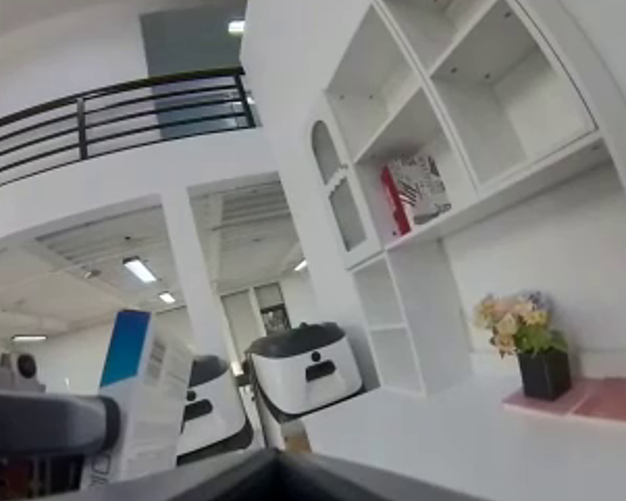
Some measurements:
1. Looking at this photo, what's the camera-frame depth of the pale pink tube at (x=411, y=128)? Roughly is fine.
No pale pink tube in this image.
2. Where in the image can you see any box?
(x=140, y=381)
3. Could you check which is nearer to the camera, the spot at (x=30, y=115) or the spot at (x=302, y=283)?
The spot at (x=30, y=115).
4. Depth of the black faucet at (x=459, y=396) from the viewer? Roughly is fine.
Not in frame.
